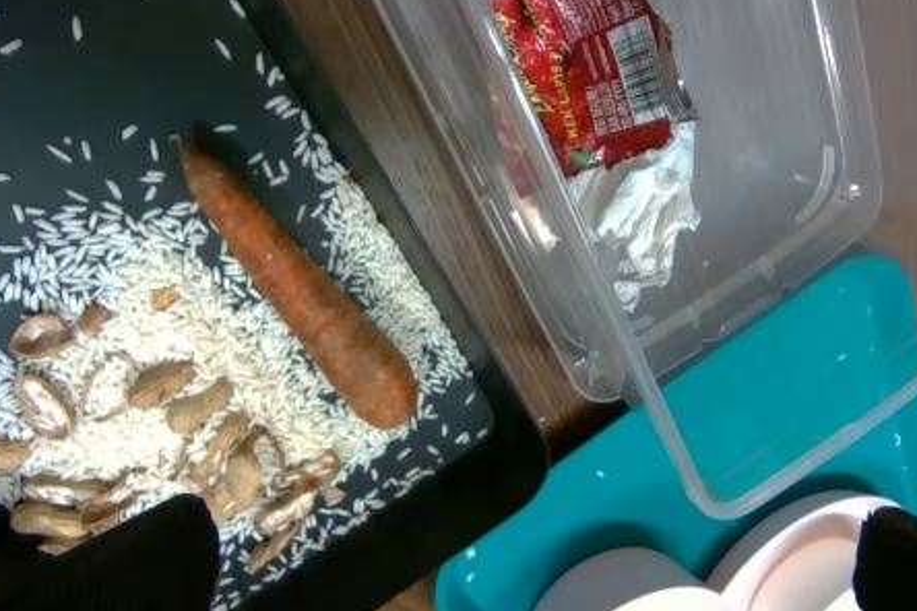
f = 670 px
* **the carrot located at (352,347) measured width (cm):** 2.0
* **the carrot located at (352,347) long side (cm):** 12.5
